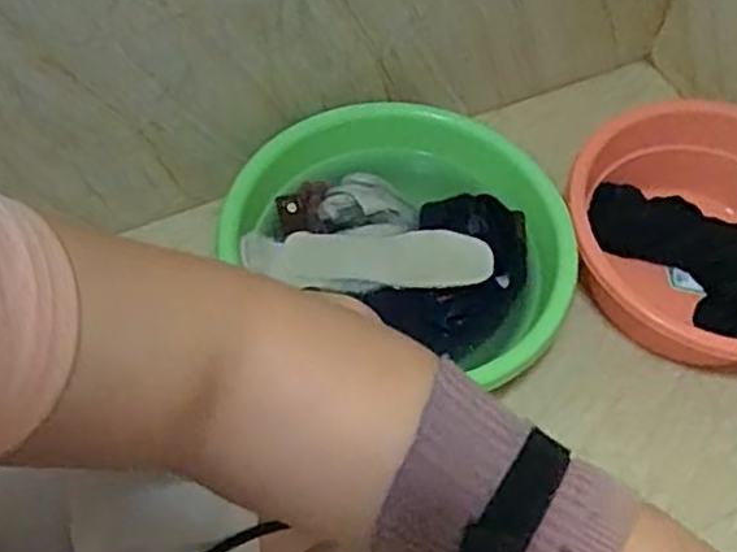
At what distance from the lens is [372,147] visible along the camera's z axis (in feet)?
3.10

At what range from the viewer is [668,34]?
3.608 ft

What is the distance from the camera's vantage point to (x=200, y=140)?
2.957 ft

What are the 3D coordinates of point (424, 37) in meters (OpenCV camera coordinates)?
(0.069, -0.296, 1.004)

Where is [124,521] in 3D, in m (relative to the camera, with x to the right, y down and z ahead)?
(-0.116, 0.116, 0.384)

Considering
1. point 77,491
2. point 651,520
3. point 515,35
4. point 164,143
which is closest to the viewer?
point 651,520

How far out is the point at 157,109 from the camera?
2.769 feet

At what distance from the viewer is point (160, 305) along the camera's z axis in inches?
11.70

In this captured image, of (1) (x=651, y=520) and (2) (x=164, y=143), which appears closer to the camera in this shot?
(1) (x=651, y=520)

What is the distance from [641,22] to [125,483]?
3.160 ft

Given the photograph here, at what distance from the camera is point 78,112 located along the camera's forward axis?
80.3cm

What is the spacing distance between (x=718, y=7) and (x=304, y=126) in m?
0.54

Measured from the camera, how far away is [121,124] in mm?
836

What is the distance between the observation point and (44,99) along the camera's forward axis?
0.78 m

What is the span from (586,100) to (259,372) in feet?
3.13

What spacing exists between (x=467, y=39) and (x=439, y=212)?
0.836ft

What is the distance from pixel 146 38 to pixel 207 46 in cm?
6.3

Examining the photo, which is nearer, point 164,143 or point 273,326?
point 273,326

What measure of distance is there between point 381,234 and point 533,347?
8.79 inches

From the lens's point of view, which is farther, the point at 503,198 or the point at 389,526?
the point at 503,198

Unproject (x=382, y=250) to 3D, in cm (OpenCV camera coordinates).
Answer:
(1.5, -2.8, 87.2)

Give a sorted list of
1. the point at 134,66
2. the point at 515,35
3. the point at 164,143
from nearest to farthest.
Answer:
the point at 134,66 < the point at 164,143 < the point at 515,35

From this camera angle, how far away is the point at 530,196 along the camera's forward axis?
90.3cm
